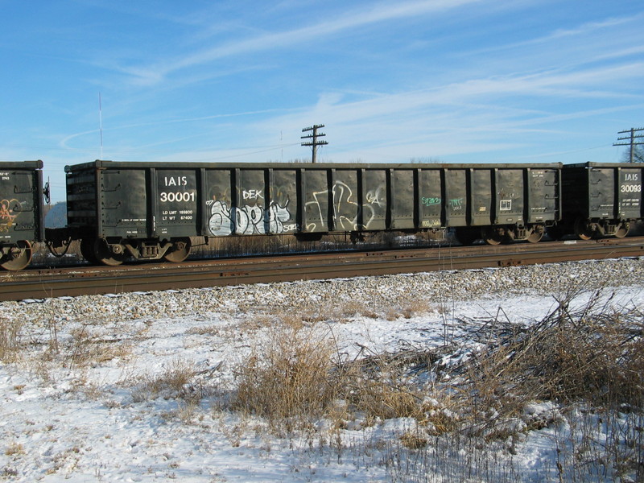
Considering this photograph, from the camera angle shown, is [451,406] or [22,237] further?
[22,237]

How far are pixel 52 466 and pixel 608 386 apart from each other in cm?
429

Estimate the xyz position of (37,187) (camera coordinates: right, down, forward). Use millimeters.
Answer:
(-6777, -1294, 12414)

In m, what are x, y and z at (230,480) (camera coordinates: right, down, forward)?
(-0.59, 1.53, 3.34)

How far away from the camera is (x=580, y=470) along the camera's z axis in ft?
11.3

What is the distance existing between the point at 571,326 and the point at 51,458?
4.84 meters

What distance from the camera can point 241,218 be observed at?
47.6 feet

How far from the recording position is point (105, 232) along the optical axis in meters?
13.1

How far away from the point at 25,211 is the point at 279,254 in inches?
266

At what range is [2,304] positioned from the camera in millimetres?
9219

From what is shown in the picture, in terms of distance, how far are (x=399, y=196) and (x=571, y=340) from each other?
38.4ft

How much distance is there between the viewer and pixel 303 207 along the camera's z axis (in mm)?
15094

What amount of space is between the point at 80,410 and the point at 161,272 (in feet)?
24.3

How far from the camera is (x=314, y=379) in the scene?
15.3 feet

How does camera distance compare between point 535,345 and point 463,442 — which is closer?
point 463,442

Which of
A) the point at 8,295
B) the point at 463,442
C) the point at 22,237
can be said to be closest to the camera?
the point at 463,442

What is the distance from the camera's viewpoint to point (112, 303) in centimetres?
938

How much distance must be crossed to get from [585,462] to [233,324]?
17.3 ft

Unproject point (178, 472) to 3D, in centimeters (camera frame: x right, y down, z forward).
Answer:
(-95, 152, 343)

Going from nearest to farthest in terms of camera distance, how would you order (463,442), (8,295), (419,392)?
(463,442) < (419,392) < (8,295)

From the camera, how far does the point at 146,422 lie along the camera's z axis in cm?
428

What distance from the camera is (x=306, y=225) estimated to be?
15.3 meters

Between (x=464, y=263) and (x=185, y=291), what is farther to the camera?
(x=464, y=263)
